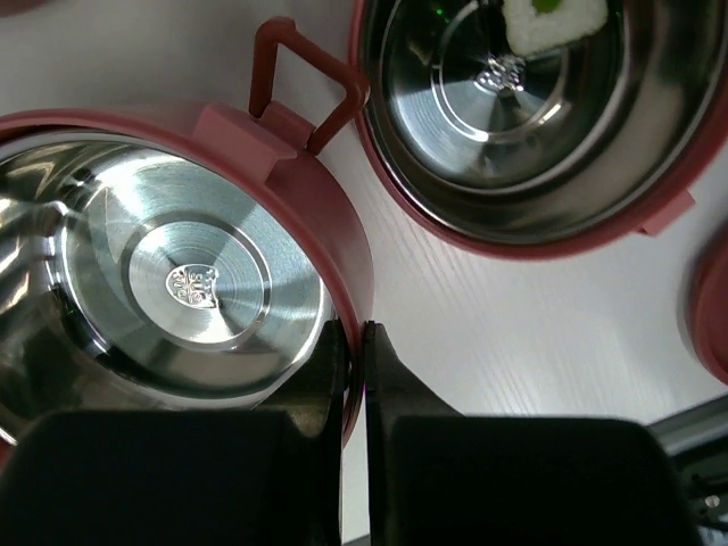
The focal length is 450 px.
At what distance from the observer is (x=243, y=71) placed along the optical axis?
0.662 ft

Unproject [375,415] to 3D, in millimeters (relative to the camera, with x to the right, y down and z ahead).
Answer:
(2, 23, 75)

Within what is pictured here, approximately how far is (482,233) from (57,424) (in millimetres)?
167

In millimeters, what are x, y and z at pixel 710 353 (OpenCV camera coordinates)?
(211, 46, 268)

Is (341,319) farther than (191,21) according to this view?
No

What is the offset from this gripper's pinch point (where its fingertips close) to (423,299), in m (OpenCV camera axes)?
(0.035, -0.007, 0.104)

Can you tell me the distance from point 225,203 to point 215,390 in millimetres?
71

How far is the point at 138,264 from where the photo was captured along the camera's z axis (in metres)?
0.152

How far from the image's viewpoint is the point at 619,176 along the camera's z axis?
0.626 ft

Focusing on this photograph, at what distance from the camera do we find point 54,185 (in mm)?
132

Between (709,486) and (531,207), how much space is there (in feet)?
0.879

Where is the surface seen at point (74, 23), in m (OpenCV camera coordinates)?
(-0.126, -0.110, 0.190)

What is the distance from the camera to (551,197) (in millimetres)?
208

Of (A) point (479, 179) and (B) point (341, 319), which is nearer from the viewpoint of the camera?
(B) point (341, 319)

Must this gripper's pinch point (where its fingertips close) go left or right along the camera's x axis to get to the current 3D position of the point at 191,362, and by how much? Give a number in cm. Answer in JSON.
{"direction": "left", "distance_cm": 6.3}

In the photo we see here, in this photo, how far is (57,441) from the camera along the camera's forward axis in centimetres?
3.2

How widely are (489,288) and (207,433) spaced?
0.236 meters

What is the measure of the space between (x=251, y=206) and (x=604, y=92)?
0.174 meters

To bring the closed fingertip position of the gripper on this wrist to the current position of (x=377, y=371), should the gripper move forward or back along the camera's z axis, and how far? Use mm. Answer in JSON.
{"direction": "back", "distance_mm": 50}

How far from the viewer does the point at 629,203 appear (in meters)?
0.179

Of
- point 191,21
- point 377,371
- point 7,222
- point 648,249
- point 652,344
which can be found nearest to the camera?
point 377,371

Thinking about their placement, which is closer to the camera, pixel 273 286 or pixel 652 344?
pixel 273 286

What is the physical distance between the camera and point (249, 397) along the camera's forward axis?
0.539 feet

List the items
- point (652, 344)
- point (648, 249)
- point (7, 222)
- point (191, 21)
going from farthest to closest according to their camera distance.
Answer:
point (652, 344) → point (648, 249) → point (191, 21) → point (7, 222)

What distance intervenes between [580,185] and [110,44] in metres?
0.221

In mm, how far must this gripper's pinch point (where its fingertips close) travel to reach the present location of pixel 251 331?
41

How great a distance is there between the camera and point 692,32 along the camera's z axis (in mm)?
170
